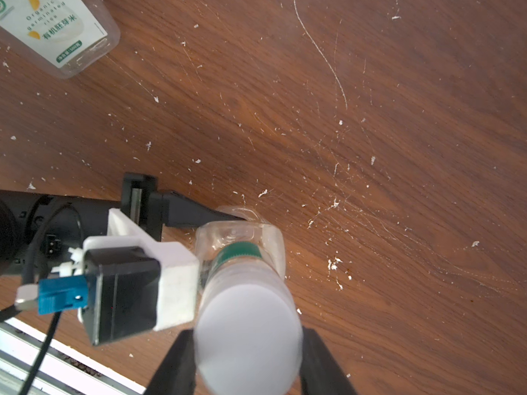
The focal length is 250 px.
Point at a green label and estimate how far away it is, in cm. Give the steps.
Position in the image: (75, 45)
Endpoints: (56, 60), (81, 41)
Apparent size = √((81 - 56)² + (60 - 41)²) = 31 px
Actual size ≈ 3.1 cm
Depth = focal length · actual size / apparent size = 250 · 3.1 / 31 = 25.0 cm
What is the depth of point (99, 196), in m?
0.287
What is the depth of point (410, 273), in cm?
31.8
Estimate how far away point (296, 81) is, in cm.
30.5
